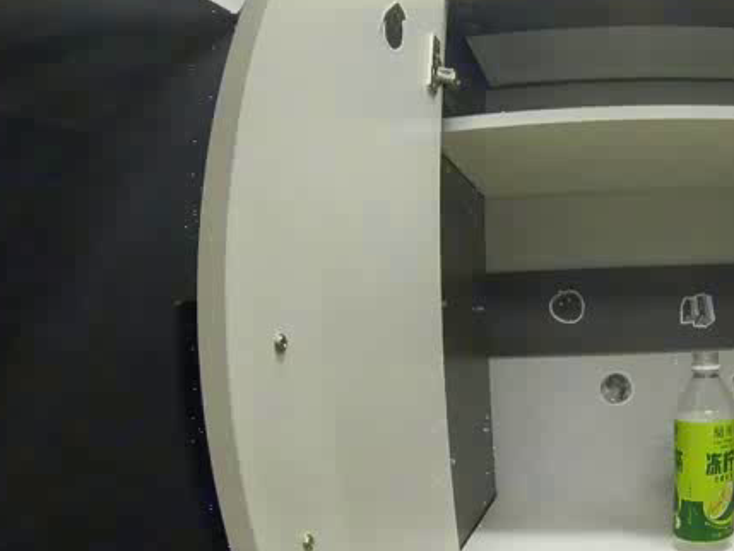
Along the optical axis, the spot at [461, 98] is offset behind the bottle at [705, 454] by 14.7 centimetres.
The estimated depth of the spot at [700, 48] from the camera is 47.7 centimetres.
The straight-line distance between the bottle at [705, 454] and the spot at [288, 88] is 42.9 centimetres.
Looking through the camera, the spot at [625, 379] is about 56.3 centimetres away.
